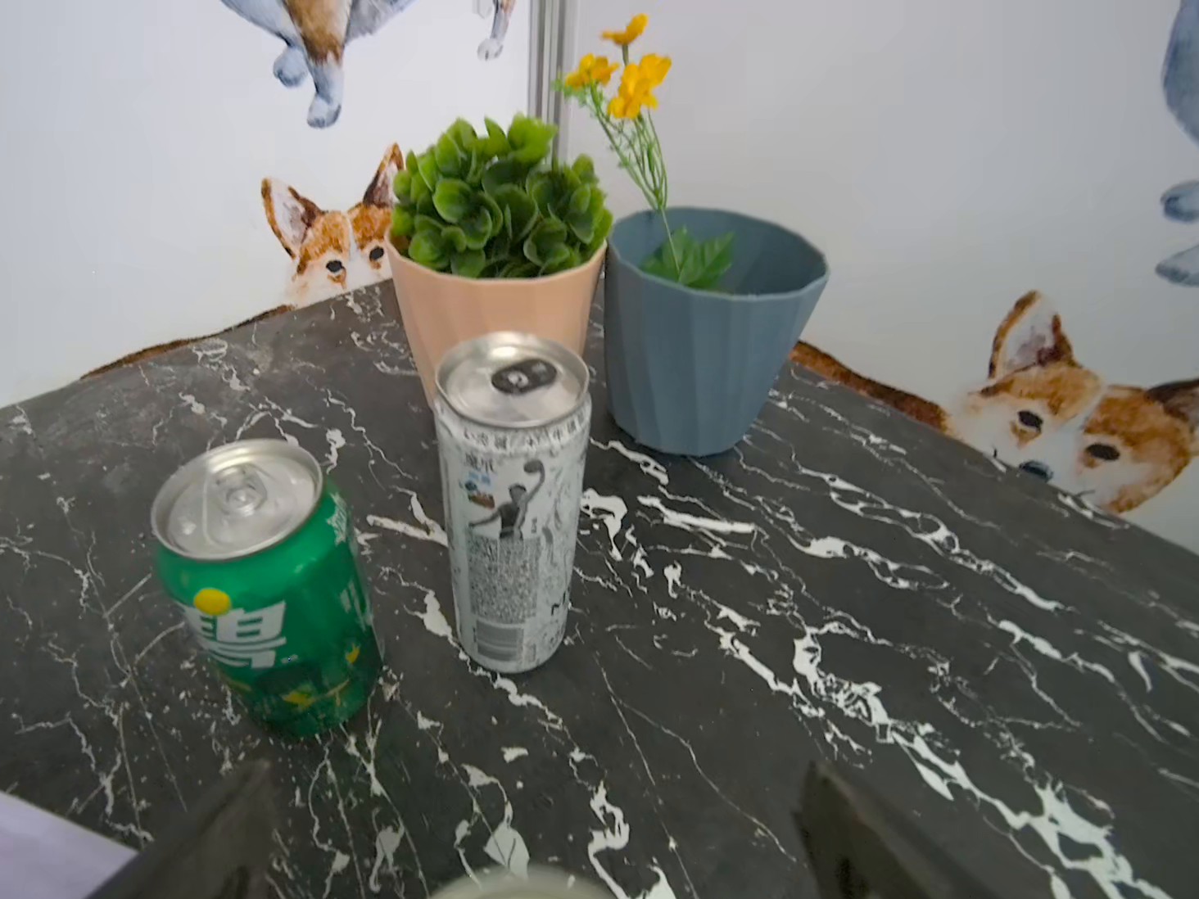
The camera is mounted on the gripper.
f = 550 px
Actual length of the green can at (x=260, y=564), please. Give it in cm.
Answer:
approx. 11.8 cm
In this picture, how far from the camera is the green can at (x=260, y=564)? Give it in cm.
Answer:
approx. 17.8 cm
